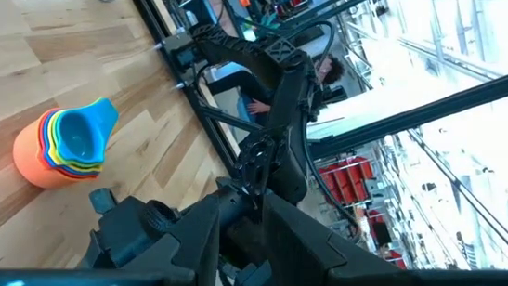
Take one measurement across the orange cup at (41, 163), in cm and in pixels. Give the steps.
True size ≈ 7.1 cm
Opposite edges: (21, 130), (56, 188)
Apparent size = √((56 − 21)² + (188 − 130)²) = 68 px
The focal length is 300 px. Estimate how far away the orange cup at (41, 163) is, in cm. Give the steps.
Distance = focal length × true size / apparent size = 300 × 7.1 / 68 = 31.3 cm
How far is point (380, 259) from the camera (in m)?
0.063
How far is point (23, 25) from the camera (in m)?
0.396
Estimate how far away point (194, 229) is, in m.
0.076
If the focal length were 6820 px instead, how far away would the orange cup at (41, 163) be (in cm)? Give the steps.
Distance = focal length × true size / apparent size = 6820 × 7.1 / 68 = 712.1 cm
